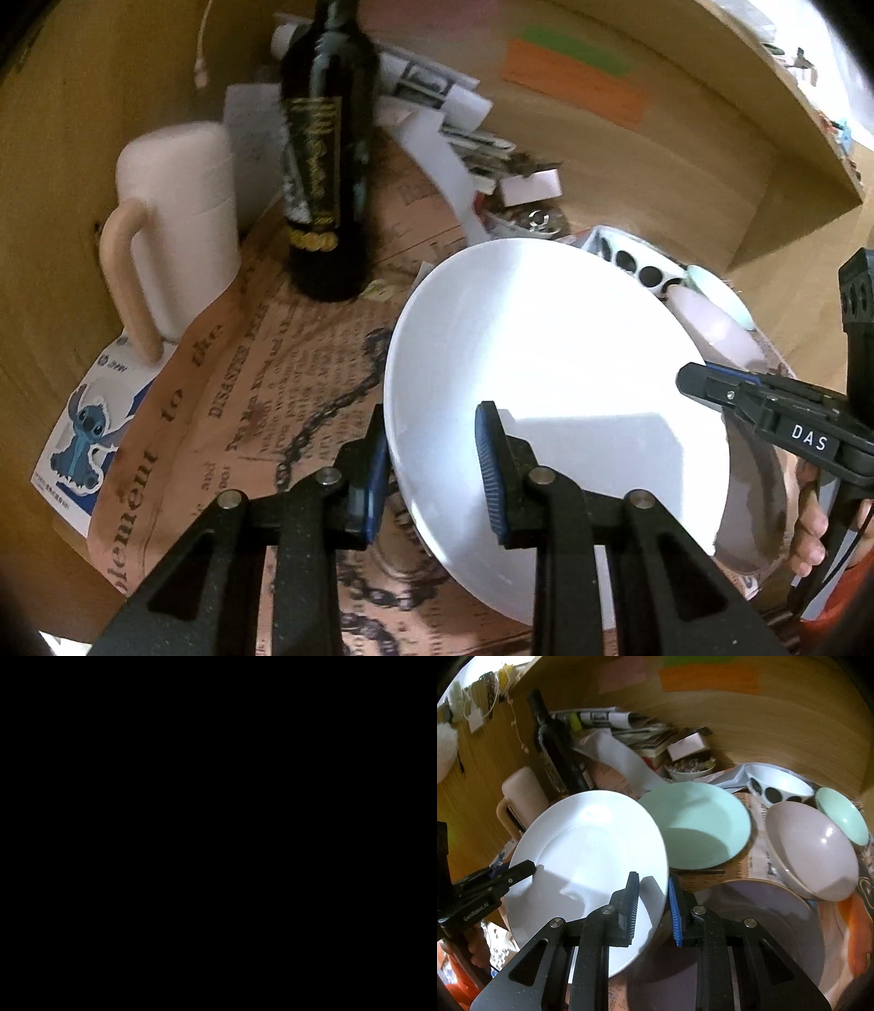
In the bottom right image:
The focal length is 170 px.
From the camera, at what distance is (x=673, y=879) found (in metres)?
0.10

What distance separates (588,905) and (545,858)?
0.294ft

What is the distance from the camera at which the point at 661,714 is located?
31.3cm

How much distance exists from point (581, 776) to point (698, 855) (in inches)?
9.72

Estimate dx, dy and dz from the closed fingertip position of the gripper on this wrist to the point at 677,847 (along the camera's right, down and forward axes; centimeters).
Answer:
(3.4, -2.3, 9.4)

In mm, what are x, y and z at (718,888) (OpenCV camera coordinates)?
(62, 47, 143)

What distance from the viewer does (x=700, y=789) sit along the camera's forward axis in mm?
291

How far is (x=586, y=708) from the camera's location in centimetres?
35.9

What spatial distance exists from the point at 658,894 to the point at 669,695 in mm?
382

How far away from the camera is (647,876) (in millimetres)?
120

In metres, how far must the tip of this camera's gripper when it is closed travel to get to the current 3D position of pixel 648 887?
0.01

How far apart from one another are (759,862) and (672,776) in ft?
0.74

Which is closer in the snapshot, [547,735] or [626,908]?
[626,908]

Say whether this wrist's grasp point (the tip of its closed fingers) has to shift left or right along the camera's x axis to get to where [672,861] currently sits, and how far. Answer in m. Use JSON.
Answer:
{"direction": "right", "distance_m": 0.024}

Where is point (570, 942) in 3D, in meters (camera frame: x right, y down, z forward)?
(-0.039, 0.050, 0.063)

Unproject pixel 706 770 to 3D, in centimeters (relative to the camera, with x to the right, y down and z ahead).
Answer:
(10.6, -12.9, 29.4)

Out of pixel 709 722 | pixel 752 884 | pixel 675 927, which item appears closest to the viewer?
pixel 675 927

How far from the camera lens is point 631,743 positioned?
28.0 centimetres

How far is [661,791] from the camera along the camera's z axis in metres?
0.30

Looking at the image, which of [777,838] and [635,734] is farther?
[635,734]

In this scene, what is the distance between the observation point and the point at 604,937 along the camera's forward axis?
6.0 cm

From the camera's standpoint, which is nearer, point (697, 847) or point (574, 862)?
point (574, 862)

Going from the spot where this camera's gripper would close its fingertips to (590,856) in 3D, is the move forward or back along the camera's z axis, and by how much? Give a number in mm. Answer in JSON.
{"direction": "forward", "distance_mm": 29}

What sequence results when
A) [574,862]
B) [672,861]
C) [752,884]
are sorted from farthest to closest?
[672,861]
[574,862]
[752,884]

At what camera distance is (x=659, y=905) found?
0.10 meters

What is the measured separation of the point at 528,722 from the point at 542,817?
0.29 metres

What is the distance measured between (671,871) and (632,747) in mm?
238
